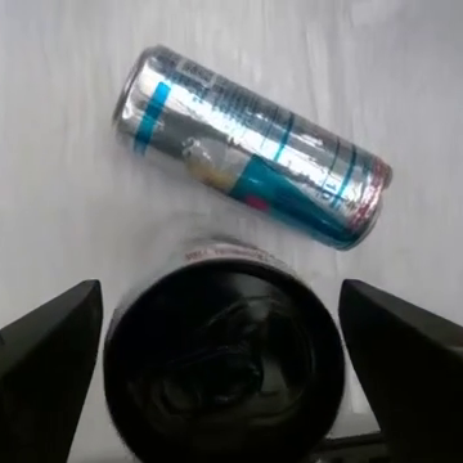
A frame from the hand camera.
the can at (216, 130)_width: 0.05 meters.
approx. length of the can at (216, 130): 0.13 meters.
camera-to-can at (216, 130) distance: 0.19 meters.
